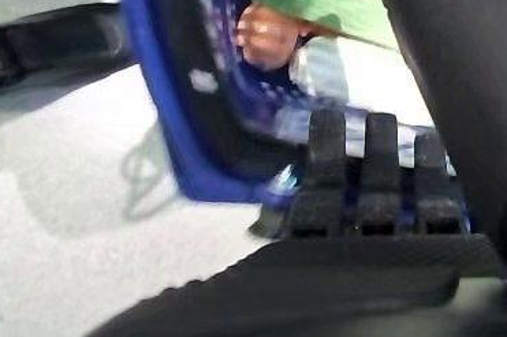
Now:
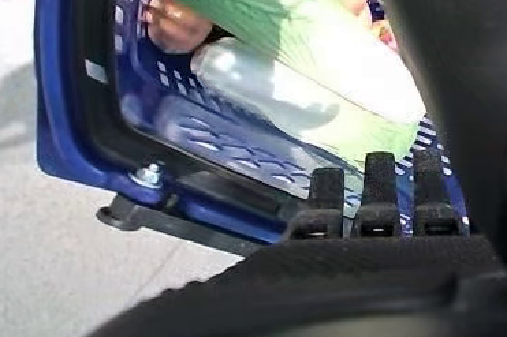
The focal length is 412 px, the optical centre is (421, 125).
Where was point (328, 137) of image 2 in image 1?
hidden
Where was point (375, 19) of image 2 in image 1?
out of view
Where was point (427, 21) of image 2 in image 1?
on the gripper
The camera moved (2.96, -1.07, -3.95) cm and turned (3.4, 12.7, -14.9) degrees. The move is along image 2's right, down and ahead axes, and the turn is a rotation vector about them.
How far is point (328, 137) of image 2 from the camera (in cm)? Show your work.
Match in image 1: hidden, so can't triangulate
Estimated depth ~ 50.6 cm
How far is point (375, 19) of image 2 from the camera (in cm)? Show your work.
Match in image 1: out of view, so can't triangulate
Estimated depth ~ 53.1 cm
